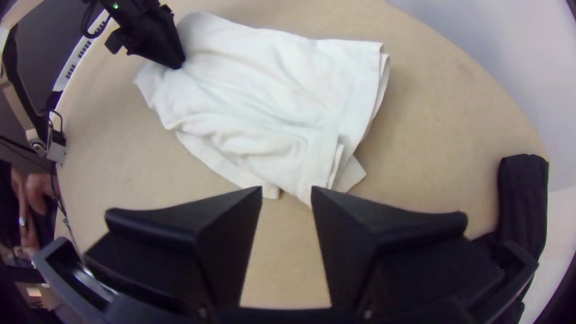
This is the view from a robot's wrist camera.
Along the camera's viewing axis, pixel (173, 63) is 234 mm out.
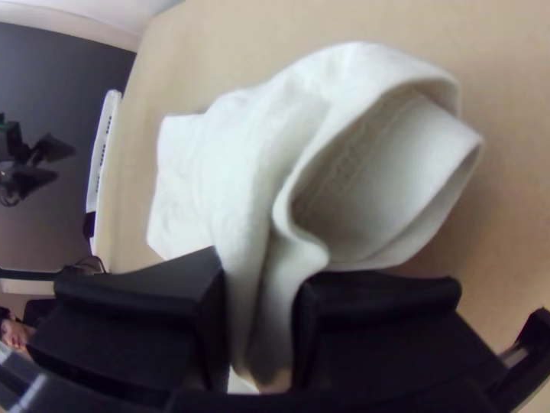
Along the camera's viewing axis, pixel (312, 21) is 172 mm out.
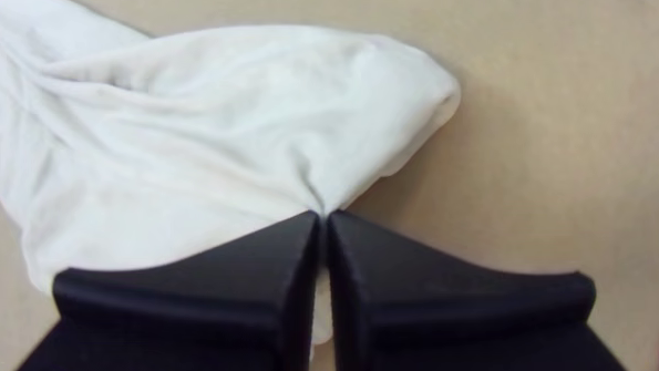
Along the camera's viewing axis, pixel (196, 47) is 192 mm out.
